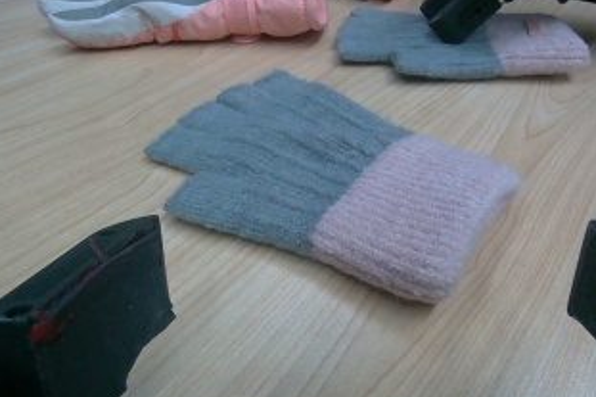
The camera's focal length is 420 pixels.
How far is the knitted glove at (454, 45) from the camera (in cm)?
26.0
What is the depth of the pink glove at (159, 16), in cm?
27.7
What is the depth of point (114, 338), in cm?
7.1
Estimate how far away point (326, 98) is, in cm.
21.7
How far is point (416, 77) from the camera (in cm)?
25.9
